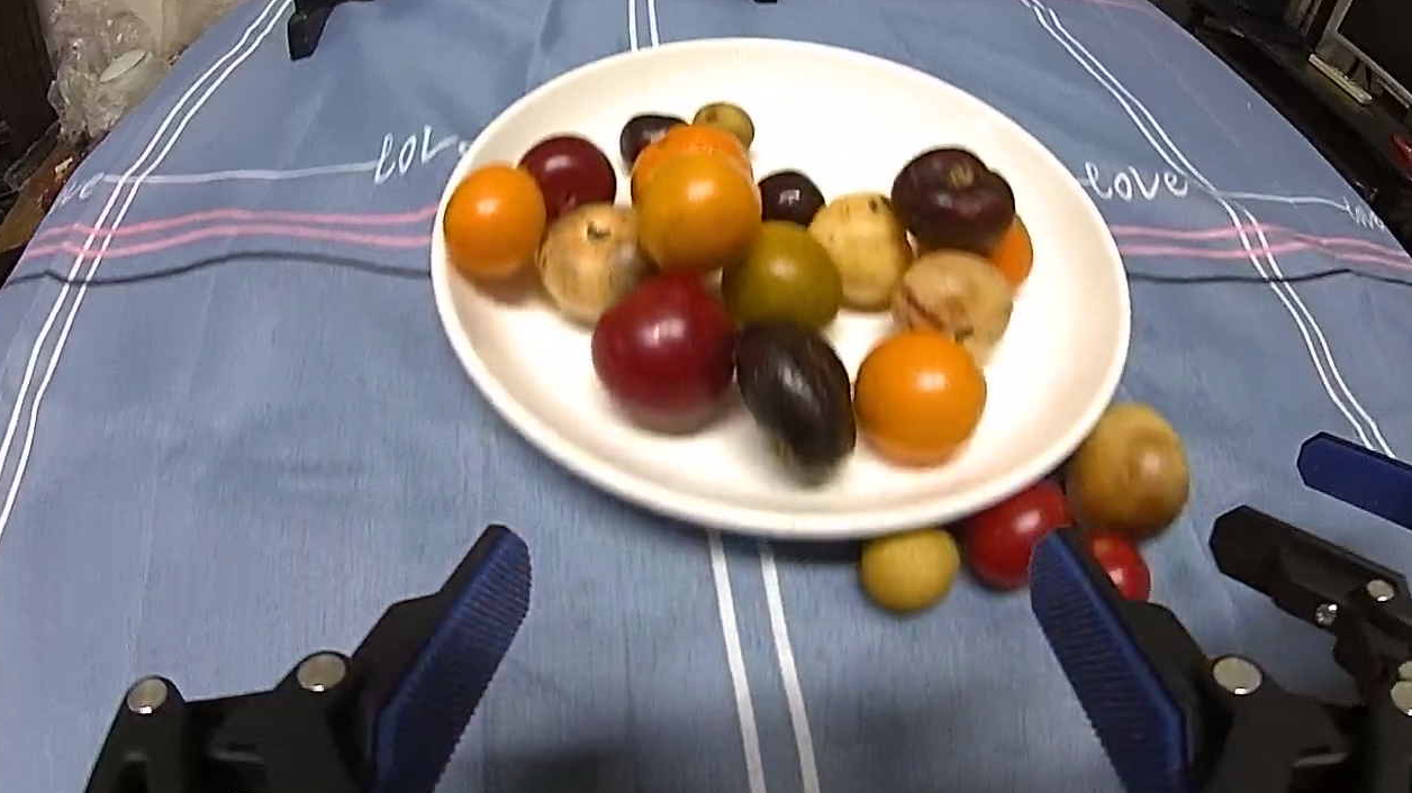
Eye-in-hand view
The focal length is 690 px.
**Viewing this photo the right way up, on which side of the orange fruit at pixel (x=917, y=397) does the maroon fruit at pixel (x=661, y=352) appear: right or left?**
left

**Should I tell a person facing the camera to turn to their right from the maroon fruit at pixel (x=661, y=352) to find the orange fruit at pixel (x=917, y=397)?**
no

